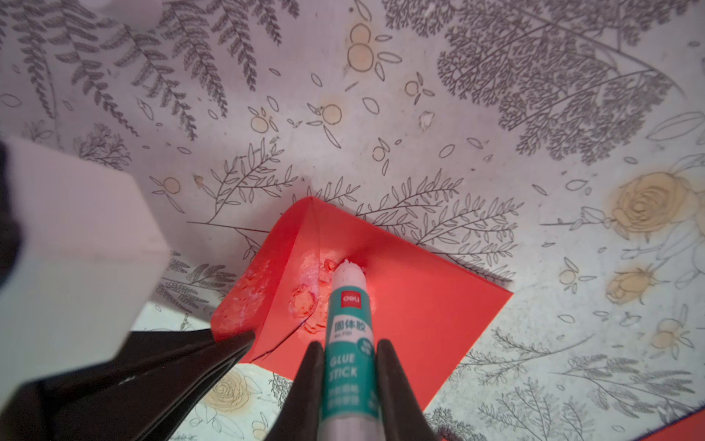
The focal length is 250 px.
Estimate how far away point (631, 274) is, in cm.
12.2
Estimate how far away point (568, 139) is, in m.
0.11
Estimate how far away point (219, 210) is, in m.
0.12
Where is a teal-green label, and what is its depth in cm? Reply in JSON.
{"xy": [351, 379], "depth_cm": 7.3}
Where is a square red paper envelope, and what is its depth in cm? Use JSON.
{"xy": [437, 305], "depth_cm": 13.6}
